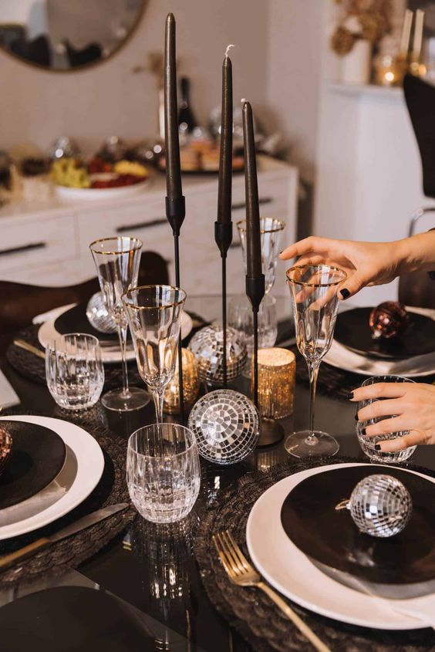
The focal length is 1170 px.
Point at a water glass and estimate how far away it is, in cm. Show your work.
Location: (163, 471)
Edges: (161, 423), (165, 522)
Span in the image = √((165 − 161)² + (522 − 423)²) = 99 px
Real span ≈ 11.5 cm
Depth = focal length × real span / span in the image = 1170 × 11.5 / 99 = 135.9 cm
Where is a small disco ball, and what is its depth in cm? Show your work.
Location: (224, 426)
Edges: (218, 390), (231, 463)
Span in the image = √((231 − 218)² + (463 − 390)²) = 74 px
Real span ≈ 9.4 cm
Depth = focal length × real span / span in the image = 1170 × 9.4 / 74 = 148.6 cm
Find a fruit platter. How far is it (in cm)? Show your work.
Location: (97, 178)
Edges: (52, 177), (147, 178)
Span in the image = √((147 − 52)² + (178 − 177)²) = 95 px
Real span ≈ 25.9 cm
Depth = focal length × real span / span in the image = 1170 × 25.9 / 95 = 319.0 cm
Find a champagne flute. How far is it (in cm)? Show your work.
Location: (314, 342)
Edges: (311, 456), (315, 265)
Span in the image = √((315 − 311)² + (456 − 265)²) = 191 px
Real span ≈ 24.5 cm
Depth = focal length × real span / span in the image = 1170 × 24.5 / 191 = 150.1 cm
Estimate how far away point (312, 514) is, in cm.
133.6
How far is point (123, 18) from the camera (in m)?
3.351
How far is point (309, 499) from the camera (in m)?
1.362
